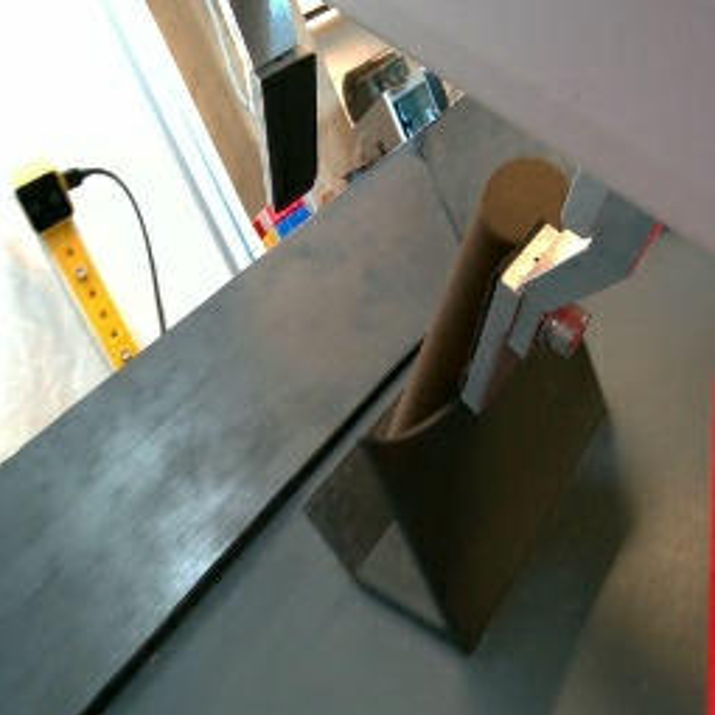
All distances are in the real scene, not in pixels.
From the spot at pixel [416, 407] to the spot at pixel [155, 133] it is 52.3 centimeters.
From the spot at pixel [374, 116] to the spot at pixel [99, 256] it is 262.9 centimeters.
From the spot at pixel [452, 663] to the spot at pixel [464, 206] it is 43.7 centimeters.
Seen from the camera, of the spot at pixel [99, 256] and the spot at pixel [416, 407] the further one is the spot at pixel [99, 256].
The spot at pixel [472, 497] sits 16.7 centimeters from the camera.
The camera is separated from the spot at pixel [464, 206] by 52.8 centimeters.
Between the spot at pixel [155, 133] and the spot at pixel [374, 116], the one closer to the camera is the spot at pixel [155, 133].
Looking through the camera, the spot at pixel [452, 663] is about 16.3 centimeters away.
